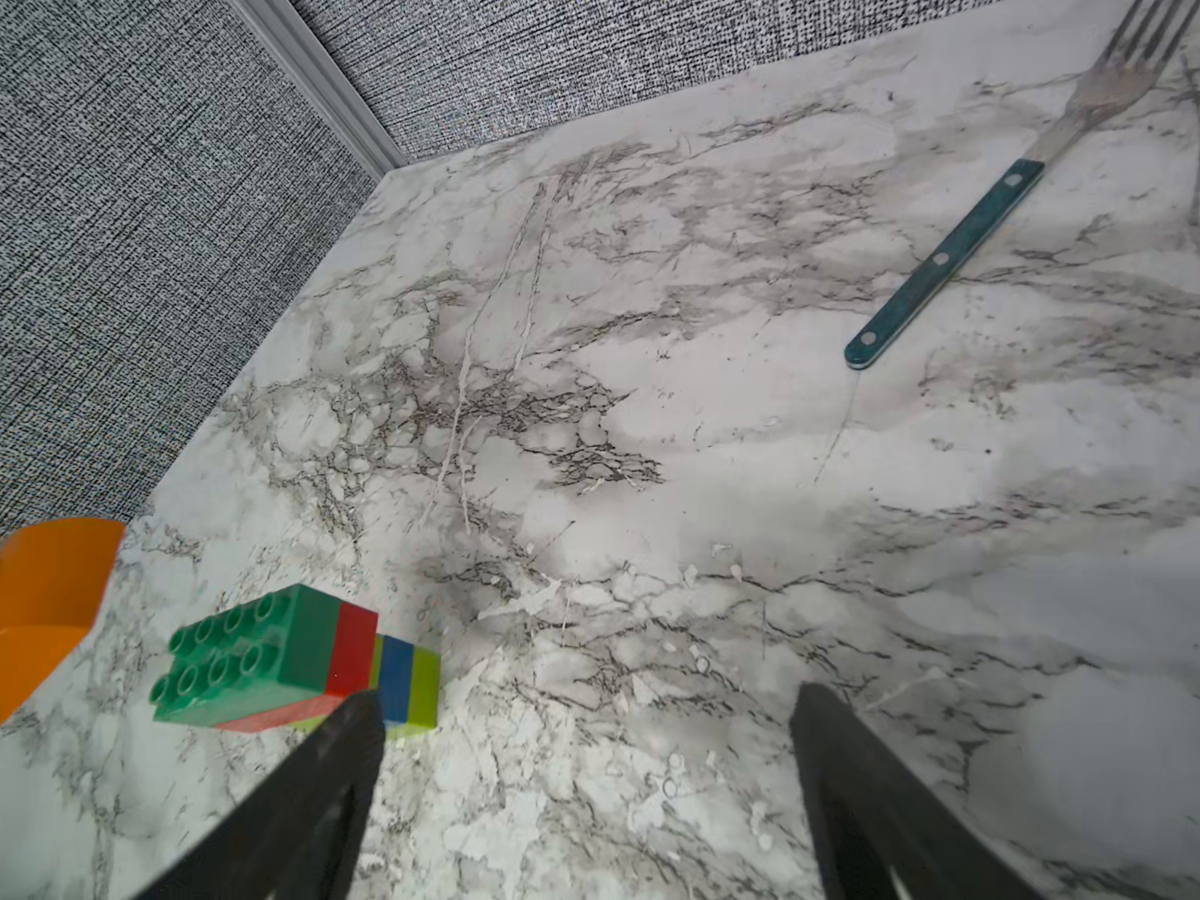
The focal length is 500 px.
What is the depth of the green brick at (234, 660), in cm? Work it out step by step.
Actual span ≈ 6.7 cm
Edge pixels: (156, 683), (334, 632)
Span in the image = √((334 - 156)² + (683 - 632)²) = 185 px
Depth = focal length · actual span / span in the image = 500 · 6.7 / 185 = 18.1 cm
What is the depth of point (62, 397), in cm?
51.6
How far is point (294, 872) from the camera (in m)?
0.073
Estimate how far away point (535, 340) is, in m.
0.347
